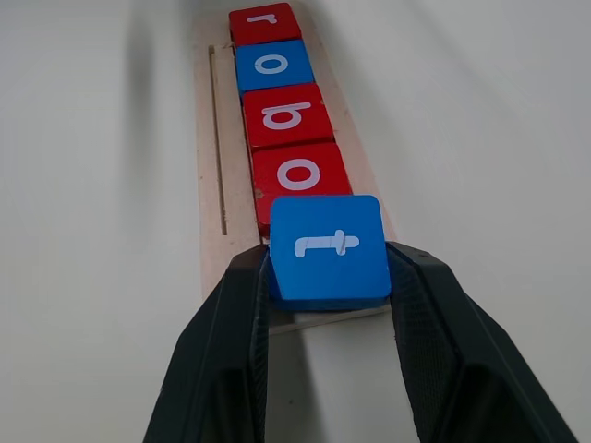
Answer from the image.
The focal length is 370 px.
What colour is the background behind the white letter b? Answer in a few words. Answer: Red
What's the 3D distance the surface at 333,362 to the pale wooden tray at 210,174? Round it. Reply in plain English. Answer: The vector from the surface at 333,362 to the pale wooden tray at 210,174 has a length of 7 centimetres.
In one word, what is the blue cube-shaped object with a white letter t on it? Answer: Block
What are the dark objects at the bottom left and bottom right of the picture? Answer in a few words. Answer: Black gripper fingers
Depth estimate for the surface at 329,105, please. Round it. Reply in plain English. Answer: The camera is separated from the surface at 329,105 by 15 centimetres.
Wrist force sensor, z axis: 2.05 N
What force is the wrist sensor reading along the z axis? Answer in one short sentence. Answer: The wrist sensor reads 2.05 N along the z axis.
